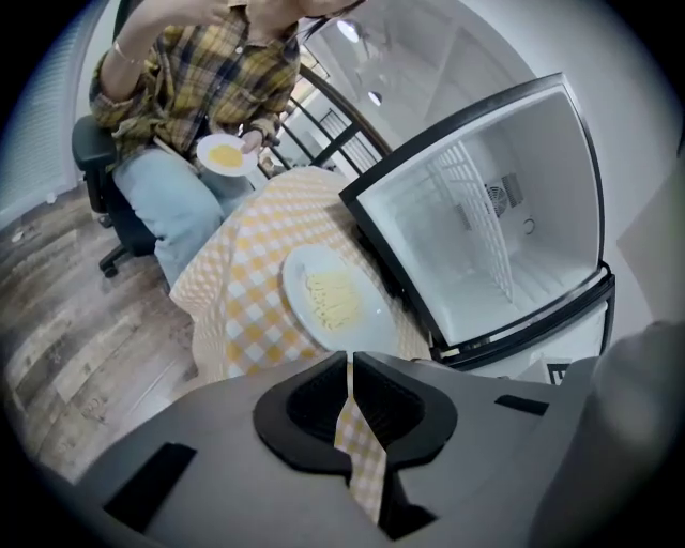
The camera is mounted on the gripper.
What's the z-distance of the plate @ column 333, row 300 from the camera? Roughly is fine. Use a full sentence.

From where the picture was taken, the plate @ column 333, row 300 is about 17 centimetres away.

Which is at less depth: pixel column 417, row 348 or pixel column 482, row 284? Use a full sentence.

Of pixel column 417, row 348 and pixel column 482, row 284, the camera is closer to pixel column 417, row 348.

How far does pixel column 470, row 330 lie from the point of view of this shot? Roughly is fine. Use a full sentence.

The camera sees pixel column 470, row 330 at a depth of 31 centimetres.

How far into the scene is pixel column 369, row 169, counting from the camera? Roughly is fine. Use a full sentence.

Relative to the camera, pixel column 369, row 169 sits at a depth of 20 centimetres.

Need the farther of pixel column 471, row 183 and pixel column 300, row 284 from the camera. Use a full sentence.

For pixel column 471, row 183 versus pixel column 300, row 284, the deeper object is pixel column 471, row 183.

